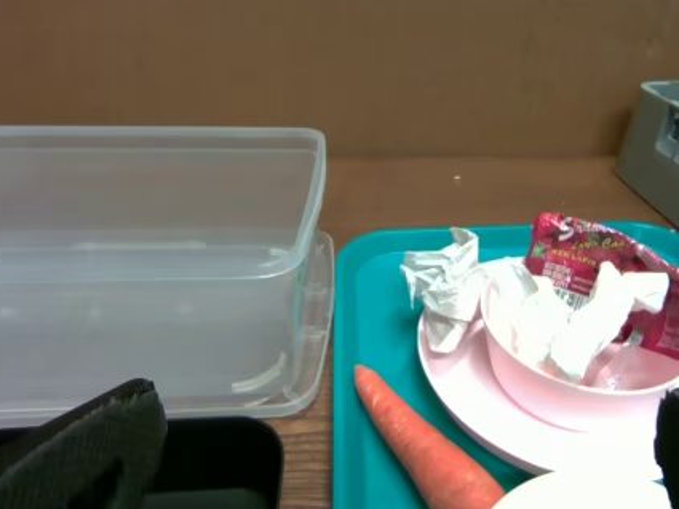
Prompt: Does a rightward nudge carry the carrot at <454, 484> toward the centre or away from the centre of the image?
Response: away from the centre

Prompt: Which side edge, right or left, could the carrot at <454, 484> reach only after the longer sideways trip?
Response: left

